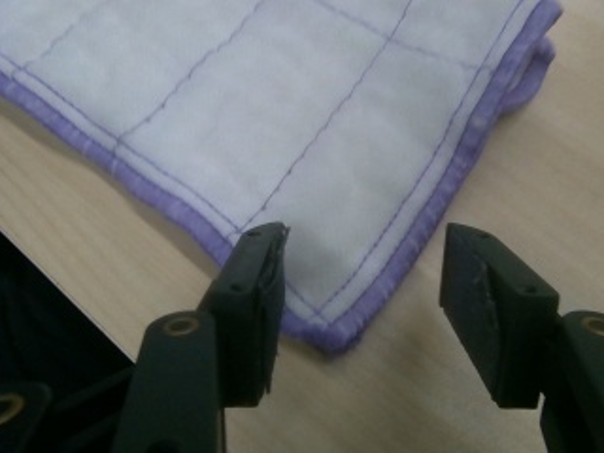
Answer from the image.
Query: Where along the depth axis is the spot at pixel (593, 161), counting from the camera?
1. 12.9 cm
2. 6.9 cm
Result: 1.
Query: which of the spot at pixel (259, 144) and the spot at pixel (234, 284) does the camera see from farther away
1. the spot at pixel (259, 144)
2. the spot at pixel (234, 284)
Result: 1.
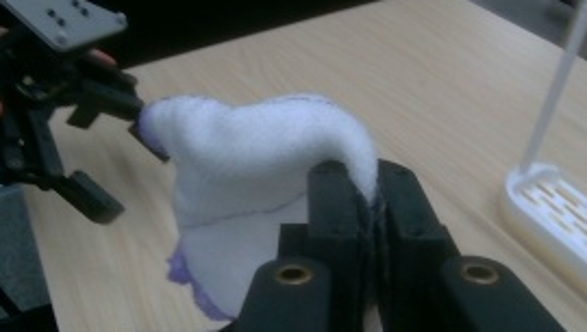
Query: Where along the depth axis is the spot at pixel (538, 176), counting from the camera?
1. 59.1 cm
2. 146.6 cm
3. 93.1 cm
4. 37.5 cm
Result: 4.
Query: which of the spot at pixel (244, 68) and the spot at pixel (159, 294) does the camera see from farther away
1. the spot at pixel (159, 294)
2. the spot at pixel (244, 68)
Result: 2.
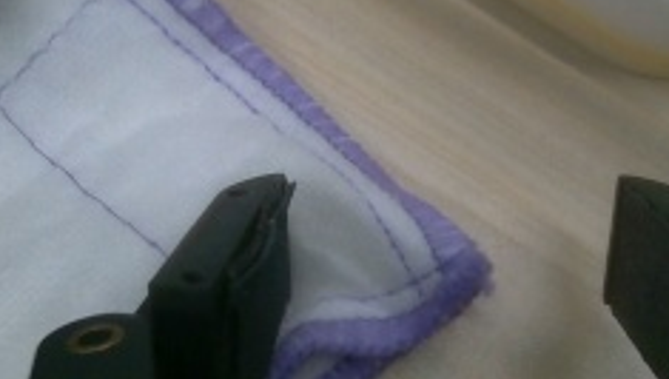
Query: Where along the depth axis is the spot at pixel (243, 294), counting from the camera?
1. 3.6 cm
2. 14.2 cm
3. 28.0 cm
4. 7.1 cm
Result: 4.
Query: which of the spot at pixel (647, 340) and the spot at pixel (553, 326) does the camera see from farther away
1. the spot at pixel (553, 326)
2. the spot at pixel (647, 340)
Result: 1.
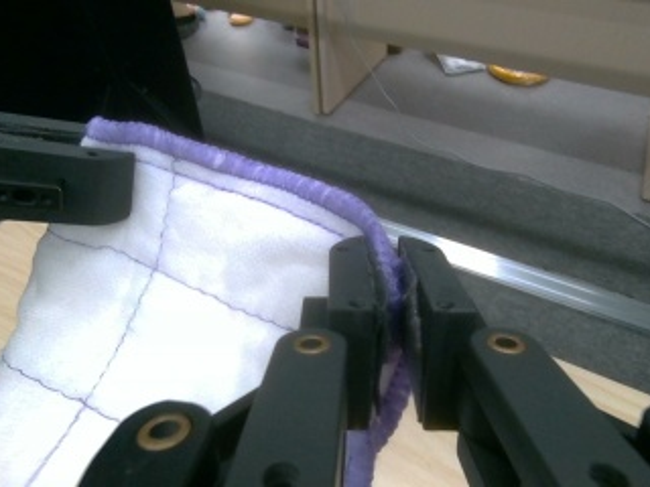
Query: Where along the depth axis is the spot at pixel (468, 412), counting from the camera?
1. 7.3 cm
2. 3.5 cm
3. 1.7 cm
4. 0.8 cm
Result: 1.
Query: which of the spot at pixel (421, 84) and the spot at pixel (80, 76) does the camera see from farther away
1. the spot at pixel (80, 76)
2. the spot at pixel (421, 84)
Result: 2.
